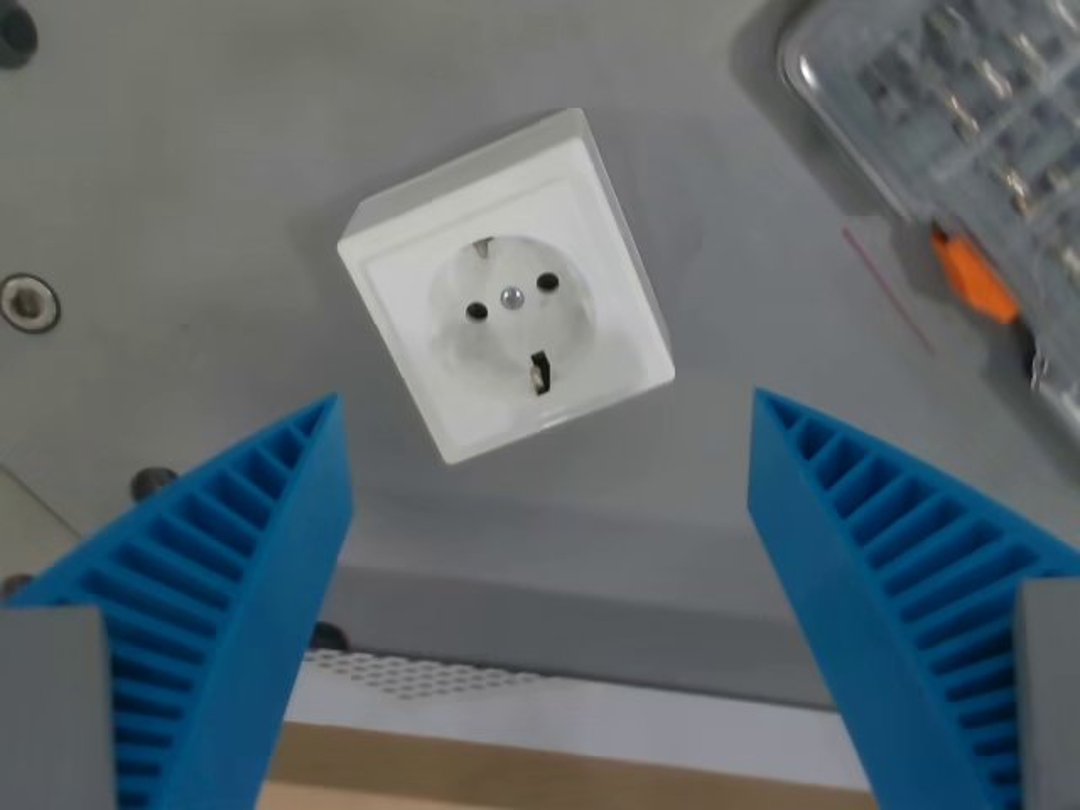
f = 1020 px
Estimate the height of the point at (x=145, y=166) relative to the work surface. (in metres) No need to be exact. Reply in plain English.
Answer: Its height is 0.00 m.
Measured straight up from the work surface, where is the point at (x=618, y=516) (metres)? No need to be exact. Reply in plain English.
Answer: Its height is 0.00 m.
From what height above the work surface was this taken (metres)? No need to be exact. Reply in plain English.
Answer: It's 0.27 m up.
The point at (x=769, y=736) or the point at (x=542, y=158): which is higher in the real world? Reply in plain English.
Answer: The point at (x=542, y=158) is higher.
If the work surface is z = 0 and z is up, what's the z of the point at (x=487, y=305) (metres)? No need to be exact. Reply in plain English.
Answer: Its height is 0.03 m.
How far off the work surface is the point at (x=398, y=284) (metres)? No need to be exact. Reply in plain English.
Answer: It's 0.05 m up.
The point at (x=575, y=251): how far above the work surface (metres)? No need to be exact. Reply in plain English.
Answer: It's 0.05 m up.
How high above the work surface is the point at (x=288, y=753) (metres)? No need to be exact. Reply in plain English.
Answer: It's 0.05 m up.
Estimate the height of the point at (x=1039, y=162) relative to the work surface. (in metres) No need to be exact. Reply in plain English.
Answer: Its height is 0.02 m.
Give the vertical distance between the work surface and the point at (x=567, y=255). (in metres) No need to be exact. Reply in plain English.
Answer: It's 0.05 m up.
